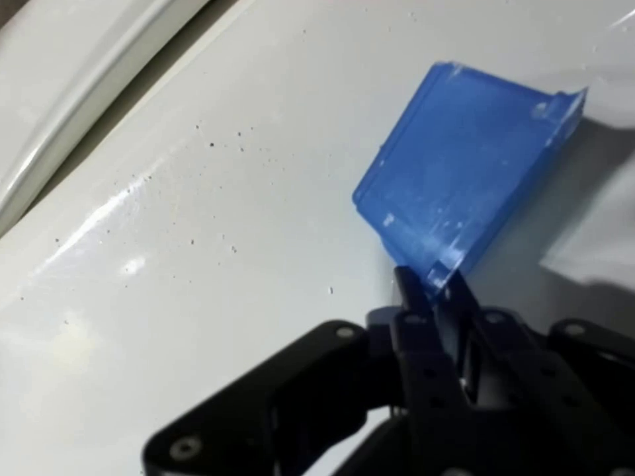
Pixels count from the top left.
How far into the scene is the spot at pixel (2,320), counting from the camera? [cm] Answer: Its depth is about 23.5 centimeters.
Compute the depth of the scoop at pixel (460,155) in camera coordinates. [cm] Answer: Looks like 16.1 centimeters.
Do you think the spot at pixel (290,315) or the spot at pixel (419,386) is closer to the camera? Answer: The spot at pixel (419,386), I think.
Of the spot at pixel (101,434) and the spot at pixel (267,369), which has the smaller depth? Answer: It's the spot at pixel (267,369).
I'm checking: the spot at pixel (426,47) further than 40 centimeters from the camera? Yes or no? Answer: No.
